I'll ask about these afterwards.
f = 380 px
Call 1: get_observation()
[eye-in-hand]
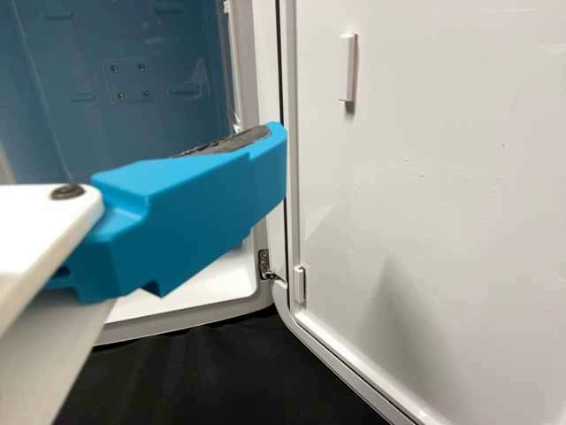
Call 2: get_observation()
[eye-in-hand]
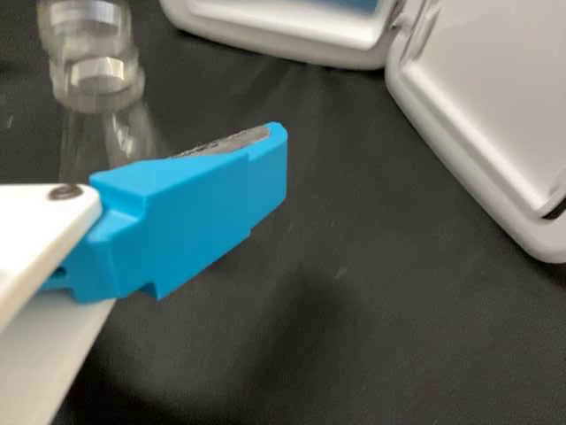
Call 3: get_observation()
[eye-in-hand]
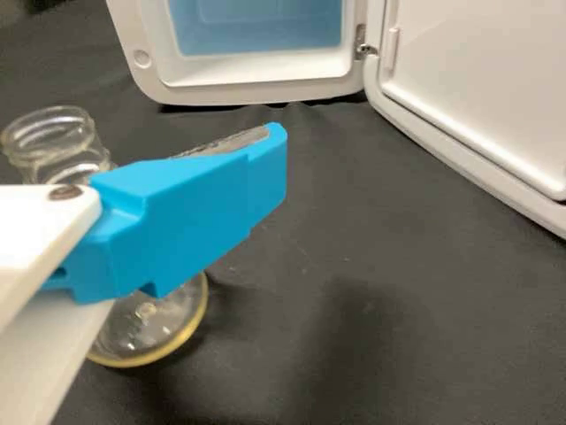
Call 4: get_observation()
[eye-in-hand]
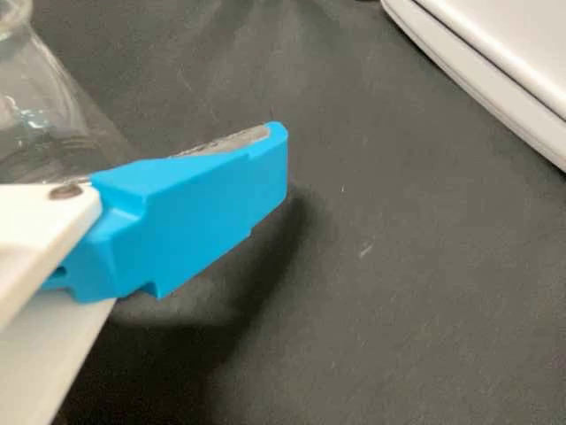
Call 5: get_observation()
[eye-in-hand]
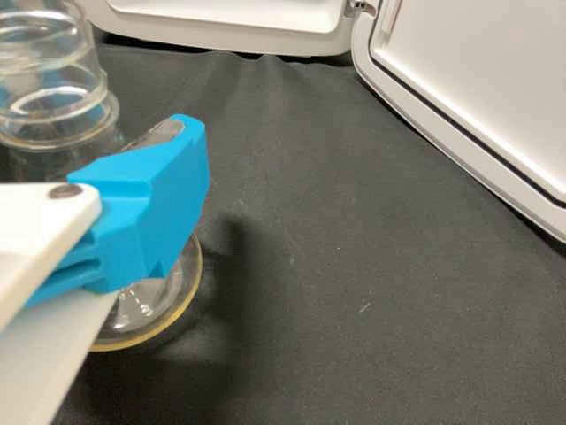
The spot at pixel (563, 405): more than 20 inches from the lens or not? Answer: nope
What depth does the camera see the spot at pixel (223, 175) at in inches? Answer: 10.6
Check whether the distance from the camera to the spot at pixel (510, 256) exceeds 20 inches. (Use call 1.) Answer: nope
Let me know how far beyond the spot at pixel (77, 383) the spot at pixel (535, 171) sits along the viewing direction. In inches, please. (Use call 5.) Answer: 2.7
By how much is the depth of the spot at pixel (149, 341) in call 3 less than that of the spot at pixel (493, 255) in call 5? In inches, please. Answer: 1.6
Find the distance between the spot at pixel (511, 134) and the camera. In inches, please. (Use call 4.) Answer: 10.1
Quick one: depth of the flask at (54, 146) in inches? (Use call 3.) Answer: 6.3
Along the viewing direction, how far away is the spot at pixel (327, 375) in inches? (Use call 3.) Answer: 8.4
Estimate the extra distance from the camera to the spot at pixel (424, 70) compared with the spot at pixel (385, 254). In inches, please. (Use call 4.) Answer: 3.9
